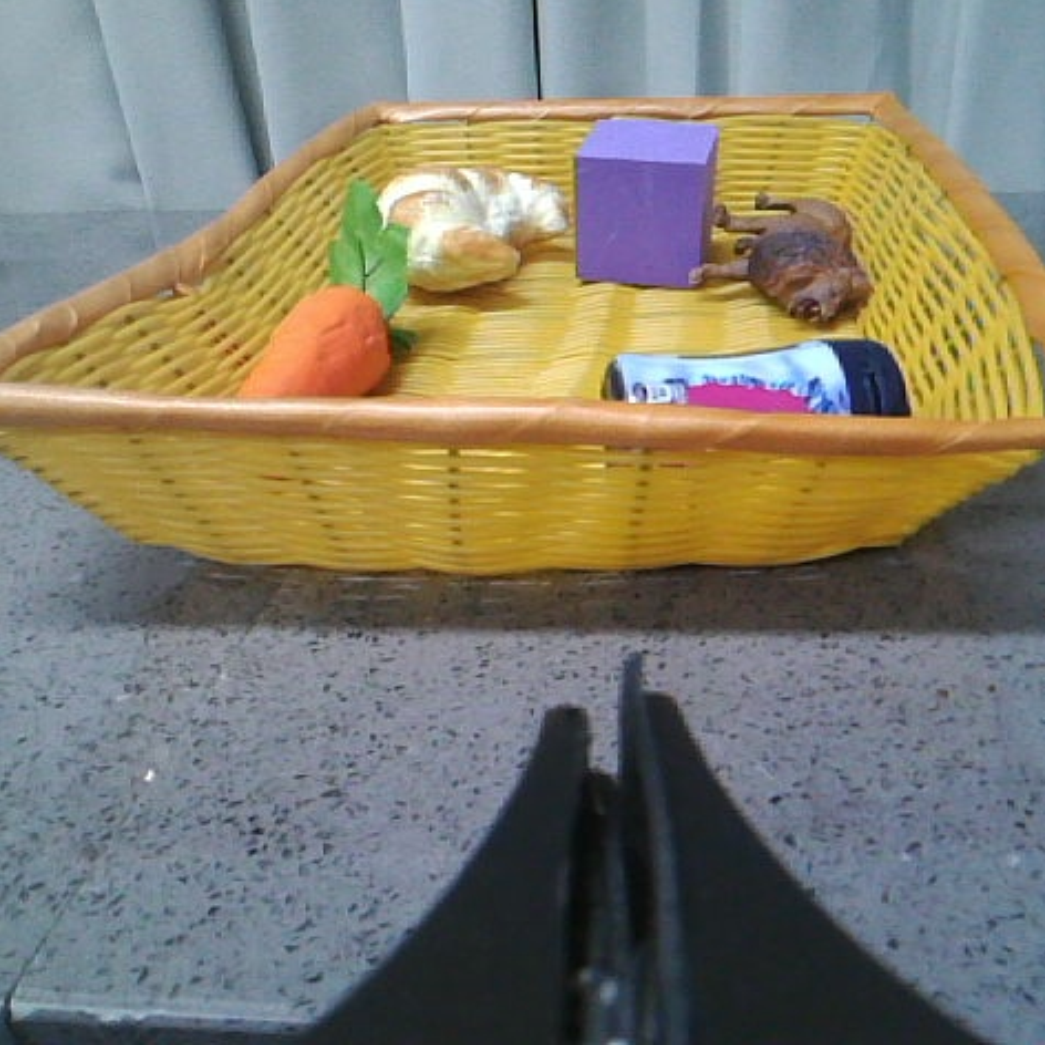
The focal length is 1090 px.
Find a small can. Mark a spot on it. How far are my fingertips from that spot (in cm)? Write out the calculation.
Where the fingertips would meet: pixel (621, 787), depth ≈ 11.7 cm
Small can: pixel (813, 375), depth ≈ 29.1 cm
Forward = object depth - fingertip depth = 29.1 - 11.7 = 17.4 cm
Right of the fingertips ≈ 5.6 cm
Down from the fingertips ≈ -6.2 cm
Straight-line distance = sqrt(forward^2 + right^2 + down^2) = sqrt(17.4^2 + 5.6^2 + (-6.2)^2) = 19.3 cm
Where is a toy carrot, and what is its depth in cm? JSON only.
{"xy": [337, 346], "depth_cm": 38.1}
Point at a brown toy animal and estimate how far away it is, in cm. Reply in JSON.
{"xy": [800, 260], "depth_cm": 45.3}
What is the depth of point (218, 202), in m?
0.767
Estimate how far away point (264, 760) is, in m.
0.242
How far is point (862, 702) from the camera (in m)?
0.251
